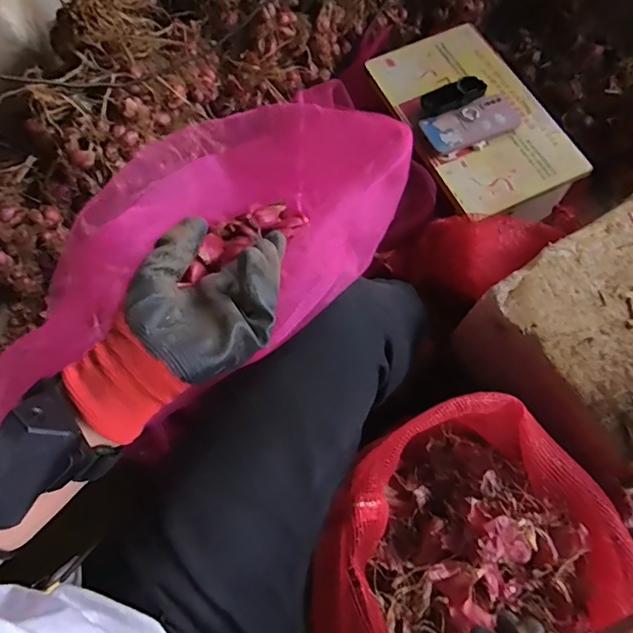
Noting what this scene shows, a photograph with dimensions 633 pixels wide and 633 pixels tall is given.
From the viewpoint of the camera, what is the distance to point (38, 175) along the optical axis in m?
0.900

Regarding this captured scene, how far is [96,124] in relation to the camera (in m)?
0.849

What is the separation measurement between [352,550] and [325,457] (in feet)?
0.292

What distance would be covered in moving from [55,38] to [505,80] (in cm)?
84.5

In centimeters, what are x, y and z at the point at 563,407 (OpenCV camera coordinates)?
(30.3, 11.2, 58.3)

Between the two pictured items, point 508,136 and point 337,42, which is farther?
point 337,42

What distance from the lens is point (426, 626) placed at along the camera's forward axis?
18.73 inches

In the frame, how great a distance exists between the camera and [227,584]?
0.379 metres

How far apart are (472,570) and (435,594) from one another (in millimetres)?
50

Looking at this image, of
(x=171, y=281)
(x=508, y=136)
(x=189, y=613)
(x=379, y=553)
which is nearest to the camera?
(x=171, y=281)

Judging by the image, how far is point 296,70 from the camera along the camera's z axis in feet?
3.166

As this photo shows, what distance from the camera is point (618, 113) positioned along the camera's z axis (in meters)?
0.927

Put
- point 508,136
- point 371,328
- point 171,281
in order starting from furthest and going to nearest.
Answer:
point 508,136 > point 371,328 > point 171,281

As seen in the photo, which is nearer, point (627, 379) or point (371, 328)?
point (371, 328)

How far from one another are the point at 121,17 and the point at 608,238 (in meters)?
0.920

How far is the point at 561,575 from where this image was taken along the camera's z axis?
476 millimetres

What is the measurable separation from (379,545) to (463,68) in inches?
33.19

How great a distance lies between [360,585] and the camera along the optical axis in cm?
44.1

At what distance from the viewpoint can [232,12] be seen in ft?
3.049

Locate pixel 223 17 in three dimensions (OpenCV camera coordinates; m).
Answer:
(-0.182, -0.582, 0.927)

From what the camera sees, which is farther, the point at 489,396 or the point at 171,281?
the point at 489,396

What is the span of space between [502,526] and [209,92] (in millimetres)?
882

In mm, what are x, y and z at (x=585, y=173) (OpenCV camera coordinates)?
(455, -242, 803)
